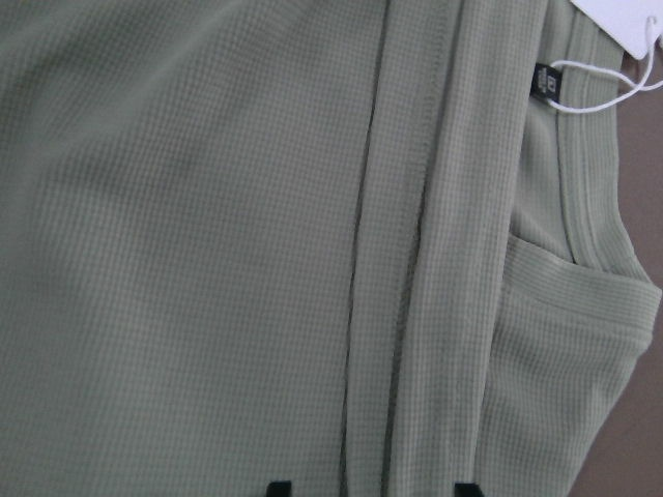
The real-world distance between the spot at 40,282 and the spot at 63,469 is approximately 60 mm.
Of the spot at 494,28 and the spot at 223,310, the one with the larger depth is the spot at 494,28.
From the viewpoint of this photo, the spot at 319,155 is 173 mm away.
In this image, the depth of the spot at 63,469 is roughly 150 mm.
From the lens, the spot at 40,282 is about 155 mm away.
